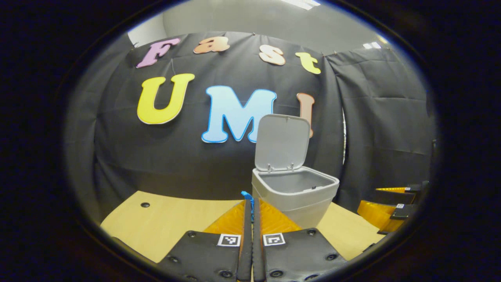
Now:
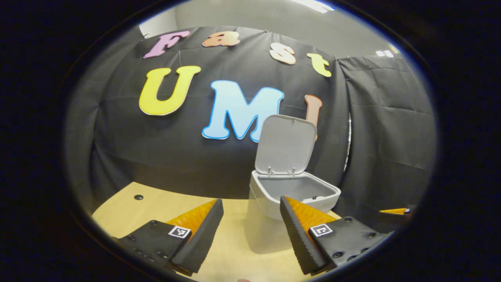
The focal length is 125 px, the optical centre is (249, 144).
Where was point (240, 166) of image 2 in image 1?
[240, 166]
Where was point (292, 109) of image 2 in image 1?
[286, 108]
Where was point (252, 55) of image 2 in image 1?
[243, 59]
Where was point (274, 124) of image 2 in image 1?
[269, 123]
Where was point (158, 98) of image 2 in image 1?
[155, 107]
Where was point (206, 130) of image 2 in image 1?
[205, 135]
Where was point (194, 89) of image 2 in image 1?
[190, 96]
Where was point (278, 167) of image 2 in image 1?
[277, 163]
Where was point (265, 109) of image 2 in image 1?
[260, 111]
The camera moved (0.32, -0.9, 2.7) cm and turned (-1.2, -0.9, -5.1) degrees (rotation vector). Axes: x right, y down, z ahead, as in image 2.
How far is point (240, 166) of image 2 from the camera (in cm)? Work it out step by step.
Match in image 1: (240, 166)
Lens distortion: small
Without the rotation = (240, 166) rotated by (1.2, 0.9, 5.1) degrees = (240, 162)
Parallax in y = 162 - 166 = -4 px, too small to triangulate
Depth by eye ≈ 63.1 cm
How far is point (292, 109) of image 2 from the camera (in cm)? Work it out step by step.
Match in image 1: (286, 108)
Lens distortion: too large to triangulate
Depth by eye ≈ 67.5 cm
